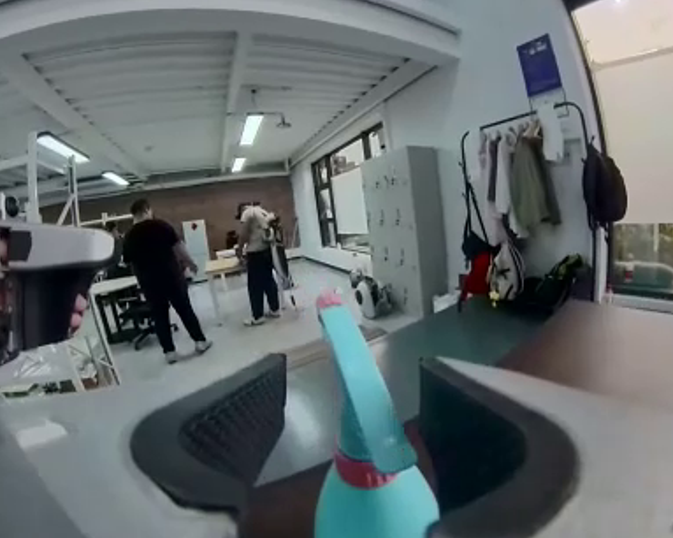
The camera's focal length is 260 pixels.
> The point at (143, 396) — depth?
The range from the camera to the point at (143, 396) is 5.9 feet.
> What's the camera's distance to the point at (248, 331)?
The depth at the point at (248, 331) is 10.3 feet.
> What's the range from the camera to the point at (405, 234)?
From the lens, the point at (405, 234) is about 8.7 feet away.
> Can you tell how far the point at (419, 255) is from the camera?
Looking through the camera, the point at (419, 255) is about 8.4 feet away.
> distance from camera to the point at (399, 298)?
In camera coordinates, the point at (399, 298) has a depth of 9.8 feet.
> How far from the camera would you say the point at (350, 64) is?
The depth of the point at (350, 64) is 7.6 feet.
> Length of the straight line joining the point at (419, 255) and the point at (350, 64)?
The distance of the point at (419, 255) from the point at (350, 64) is about 7.1 feet.
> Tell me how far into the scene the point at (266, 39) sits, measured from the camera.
From the viewpoint of this photo, the point at (266, 39) is 5.6 feet away.
